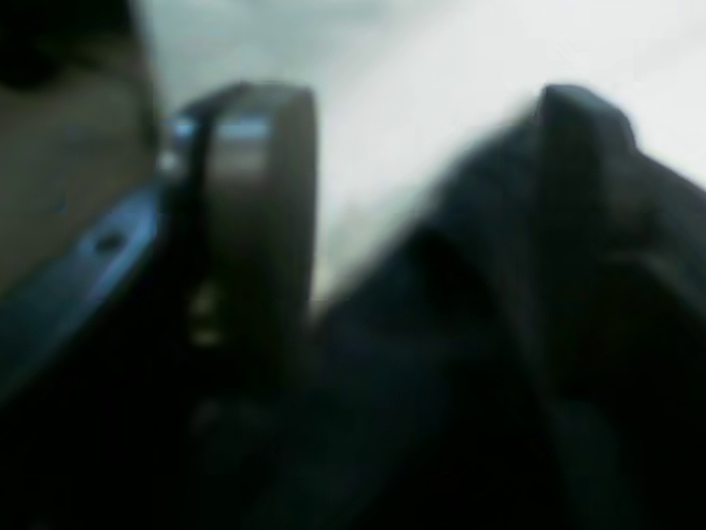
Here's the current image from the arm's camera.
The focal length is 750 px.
From the look of it, the spot at pixel (493, 187) is 9.4 inches from the camera.
From the look of it, the spot at pixel (380, 385) is 9.3 inches from the camera.
From the look of it, the spot at pixel (473, 186) is 9.6 inches from the camera.
From the look of it, the spot at pixel (74, 318) is 2.9 inches from the camera.
